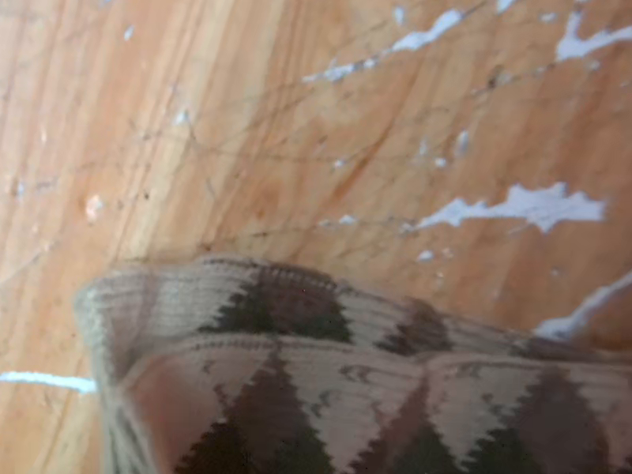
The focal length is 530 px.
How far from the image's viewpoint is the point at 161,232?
8.9 centimetres

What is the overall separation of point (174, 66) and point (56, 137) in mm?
23

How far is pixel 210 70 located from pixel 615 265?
0.287 ft

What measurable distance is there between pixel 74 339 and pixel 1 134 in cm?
3.4

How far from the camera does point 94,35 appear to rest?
0.083 metres

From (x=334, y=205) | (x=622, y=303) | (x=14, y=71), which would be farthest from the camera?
(x=622, y=303)

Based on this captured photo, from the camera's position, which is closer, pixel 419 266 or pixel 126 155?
pixel 126 155

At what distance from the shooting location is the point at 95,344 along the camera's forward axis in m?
0.082

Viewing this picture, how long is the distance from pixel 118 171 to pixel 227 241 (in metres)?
0.022

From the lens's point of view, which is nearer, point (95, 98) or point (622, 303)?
point (95, 98)

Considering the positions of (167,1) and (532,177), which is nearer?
(167,1)

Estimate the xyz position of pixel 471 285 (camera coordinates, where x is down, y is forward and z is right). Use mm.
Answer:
(9, 117, 27)

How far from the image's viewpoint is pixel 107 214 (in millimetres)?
85

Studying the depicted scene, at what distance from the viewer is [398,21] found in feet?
0.350

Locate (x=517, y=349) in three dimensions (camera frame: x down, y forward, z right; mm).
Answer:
(21, 120, 35)

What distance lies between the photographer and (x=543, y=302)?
0.124 metres

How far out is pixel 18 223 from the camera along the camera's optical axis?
78 millimetres

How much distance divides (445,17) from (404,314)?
49 millimetres

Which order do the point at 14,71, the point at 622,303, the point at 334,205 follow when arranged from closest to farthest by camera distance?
the point at 14,71
the point at 334,205
the point at 622,303

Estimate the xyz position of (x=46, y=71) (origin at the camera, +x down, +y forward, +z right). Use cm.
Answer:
(-2.6, 8.0, -4.2)

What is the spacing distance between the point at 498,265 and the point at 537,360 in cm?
1.9

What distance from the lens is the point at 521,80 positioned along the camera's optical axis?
0.387 feet

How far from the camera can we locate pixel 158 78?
0.289ft
